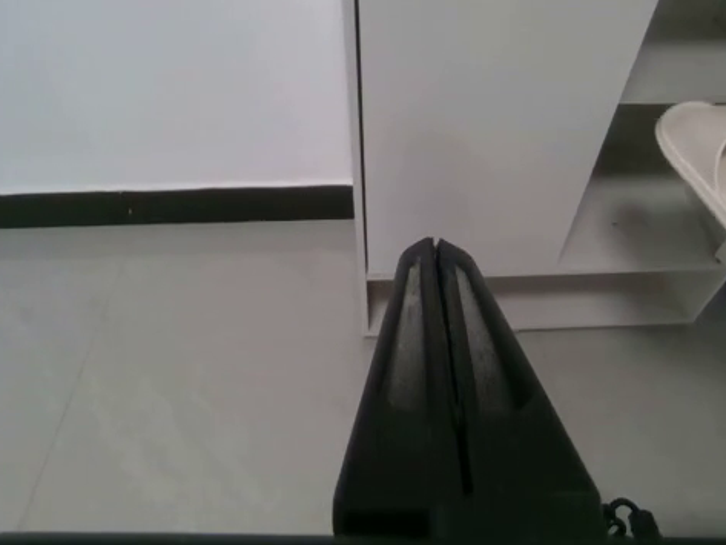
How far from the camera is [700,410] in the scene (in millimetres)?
625

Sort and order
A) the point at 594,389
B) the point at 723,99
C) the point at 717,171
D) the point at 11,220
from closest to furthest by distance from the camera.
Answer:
the point at 717,171, the point at 723,99, the point at 594,389, the point at 11,220

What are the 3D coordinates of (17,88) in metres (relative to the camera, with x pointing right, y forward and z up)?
(-0.452, 0.679, 0.242)

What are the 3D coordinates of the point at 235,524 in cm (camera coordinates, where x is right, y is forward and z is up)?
(-14.1, 55.6, -27.9)

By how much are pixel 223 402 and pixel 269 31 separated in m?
0.47

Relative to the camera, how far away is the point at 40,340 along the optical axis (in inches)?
28.01

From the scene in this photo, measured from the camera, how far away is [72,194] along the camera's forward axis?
78.6 cm

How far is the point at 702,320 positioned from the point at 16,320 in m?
0.99

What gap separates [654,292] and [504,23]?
49.6cm

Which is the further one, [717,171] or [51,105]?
[51,105]

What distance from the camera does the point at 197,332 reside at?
0.71 meters

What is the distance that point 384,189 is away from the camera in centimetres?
49.6

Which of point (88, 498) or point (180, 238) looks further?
point (180, 238)

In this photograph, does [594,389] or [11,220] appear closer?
[594,389]

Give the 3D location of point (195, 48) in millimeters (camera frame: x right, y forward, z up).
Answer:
(-212, 645, 284)

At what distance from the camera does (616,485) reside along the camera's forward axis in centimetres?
57.0

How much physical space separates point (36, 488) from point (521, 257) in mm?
626

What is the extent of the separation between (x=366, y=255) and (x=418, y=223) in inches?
2.80

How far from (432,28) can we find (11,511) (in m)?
0.67

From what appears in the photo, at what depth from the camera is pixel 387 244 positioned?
55.2 cm

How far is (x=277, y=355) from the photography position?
27.06 inches

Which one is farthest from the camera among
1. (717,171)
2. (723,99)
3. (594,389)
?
(594,389)

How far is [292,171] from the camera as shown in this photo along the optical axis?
2.541 ft
